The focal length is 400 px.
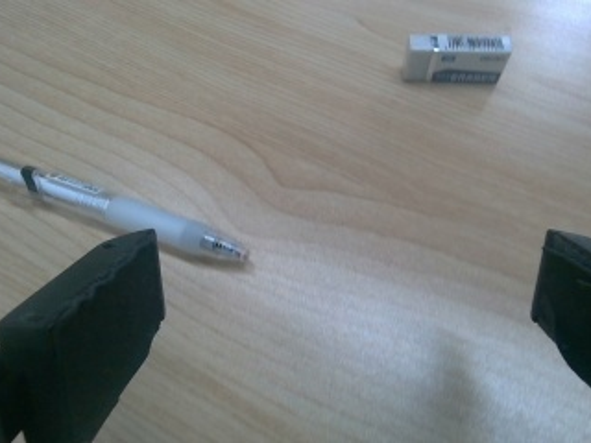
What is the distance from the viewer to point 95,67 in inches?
8.01

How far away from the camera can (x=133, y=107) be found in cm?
18.7

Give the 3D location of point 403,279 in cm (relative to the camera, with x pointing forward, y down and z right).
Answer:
(13.7, 2.0, 3.7)

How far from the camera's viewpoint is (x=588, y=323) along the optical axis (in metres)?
0.072

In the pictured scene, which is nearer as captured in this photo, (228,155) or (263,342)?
(263,342)

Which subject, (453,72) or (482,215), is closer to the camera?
(482,215)

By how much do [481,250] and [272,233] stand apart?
76mm

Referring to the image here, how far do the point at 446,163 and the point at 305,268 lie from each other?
72 millimetres

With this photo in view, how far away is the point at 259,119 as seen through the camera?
0.178 meters

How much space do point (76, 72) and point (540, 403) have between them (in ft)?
0.780

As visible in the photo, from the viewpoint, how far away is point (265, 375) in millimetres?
126

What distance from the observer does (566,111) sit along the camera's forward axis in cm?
16.9

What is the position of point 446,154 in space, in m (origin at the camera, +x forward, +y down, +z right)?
(0.162, -0.028, 0.062)

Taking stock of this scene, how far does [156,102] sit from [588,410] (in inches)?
7.90

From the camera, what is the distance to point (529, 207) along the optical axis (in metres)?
0.147

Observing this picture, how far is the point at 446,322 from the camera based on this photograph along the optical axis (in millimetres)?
129

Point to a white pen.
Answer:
(87, 196)

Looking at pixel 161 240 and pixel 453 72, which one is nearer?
pixel 161 240

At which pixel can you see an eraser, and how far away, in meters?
(458, 58), 0.170 meters
